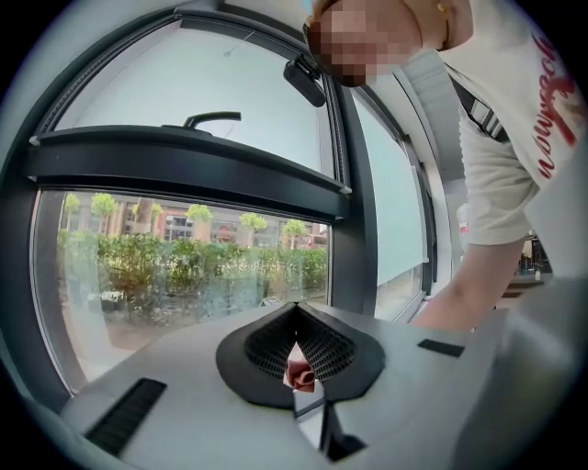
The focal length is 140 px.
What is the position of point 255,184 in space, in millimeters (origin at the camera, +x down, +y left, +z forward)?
(-97, 74, 248)

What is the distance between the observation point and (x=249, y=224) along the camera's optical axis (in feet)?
1.068

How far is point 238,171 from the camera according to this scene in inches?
9.06

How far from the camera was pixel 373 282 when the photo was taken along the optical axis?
1.141 ft

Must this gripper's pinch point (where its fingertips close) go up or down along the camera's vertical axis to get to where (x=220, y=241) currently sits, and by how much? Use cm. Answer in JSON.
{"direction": "up", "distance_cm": 3.9}

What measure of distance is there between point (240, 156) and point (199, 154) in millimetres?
72

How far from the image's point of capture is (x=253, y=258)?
326mm

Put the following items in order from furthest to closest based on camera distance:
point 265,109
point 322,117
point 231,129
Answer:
point 322,117 → point 265,109 → point 231,129

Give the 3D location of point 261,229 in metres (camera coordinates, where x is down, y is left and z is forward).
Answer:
(-0.013, 0.084, 0.341)

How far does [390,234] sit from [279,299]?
65.8cm

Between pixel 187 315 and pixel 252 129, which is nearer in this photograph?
pixel 187 315

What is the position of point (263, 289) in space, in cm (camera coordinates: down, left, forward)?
(13.8, 8.1, 33.3)

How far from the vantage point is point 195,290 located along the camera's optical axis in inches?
9.92

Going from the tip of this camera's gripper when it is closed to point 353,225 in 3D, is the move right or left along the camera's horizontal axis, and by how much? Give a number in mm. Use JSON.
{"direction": "right", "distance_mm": 158}

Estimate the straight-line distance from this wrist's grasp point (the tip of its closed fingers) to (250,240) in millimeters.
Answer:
248

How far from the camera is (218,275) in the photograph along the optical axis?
0.922 feet

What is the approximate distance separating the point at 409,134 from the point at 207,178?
106.47 inches

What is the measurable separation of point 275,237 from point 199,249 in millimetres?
182

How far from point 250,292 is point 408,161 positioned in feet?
6.729

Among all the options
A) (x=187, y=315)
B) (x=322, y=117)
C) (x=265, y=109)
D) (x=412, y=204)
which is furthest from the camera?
(x=412, y=204)

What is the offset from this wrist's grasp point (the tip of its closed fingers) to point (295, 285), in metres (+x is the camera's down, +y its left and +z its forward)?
(0.091, 0.007, 0.272)

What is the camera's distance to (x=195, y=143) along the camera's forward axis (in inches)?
7.09

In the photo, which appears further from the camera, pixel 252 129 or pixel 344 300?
pixel 344 300

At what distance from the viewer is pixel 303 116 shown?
1.363 ft

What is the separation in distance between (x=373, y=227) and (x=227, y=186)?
377 millimetres

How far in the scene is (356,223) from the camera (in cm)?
36.9
